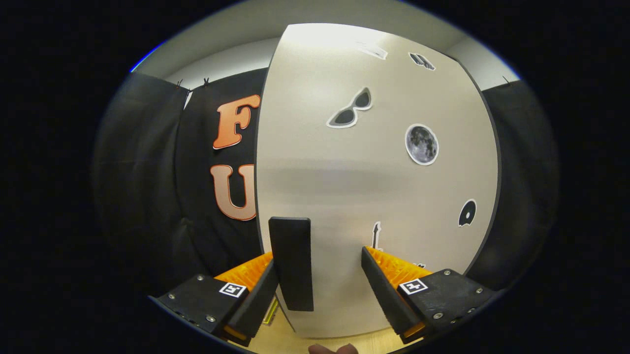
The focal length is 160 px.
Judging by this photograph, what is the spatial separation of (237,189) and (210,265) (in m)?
0.59

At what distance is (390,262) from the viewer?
10.6 cm

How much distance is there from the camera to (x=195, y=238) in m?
0.65

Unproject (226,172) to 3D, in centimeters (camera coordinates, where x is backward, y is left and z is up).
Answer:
(-65.4, 42.9, 5.6)

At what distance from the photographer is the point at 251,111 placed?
0.64 metres

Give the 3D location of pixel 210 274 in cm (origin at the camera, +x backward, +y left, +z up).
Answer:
(-64.6, 65.8, -63.2)

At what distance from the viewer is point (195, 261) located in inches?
23.62

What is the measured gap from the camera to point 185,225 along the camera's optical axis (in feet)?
2.04

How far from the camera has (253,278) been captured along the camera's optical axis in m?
0.09

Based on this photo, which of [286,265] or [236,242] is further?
[236,242]

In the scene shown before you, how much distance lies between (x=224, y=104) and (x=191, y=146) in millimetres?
313

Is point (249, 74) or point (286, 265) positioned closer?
point (286, 265)

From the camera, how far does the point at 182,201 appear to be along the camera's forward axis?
2.122ft

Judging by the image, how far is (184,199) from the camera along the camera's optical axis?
2.127 ft

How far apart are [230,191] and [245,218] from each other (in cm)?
15.7

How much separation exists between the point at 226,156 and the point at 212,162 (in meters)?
0.09

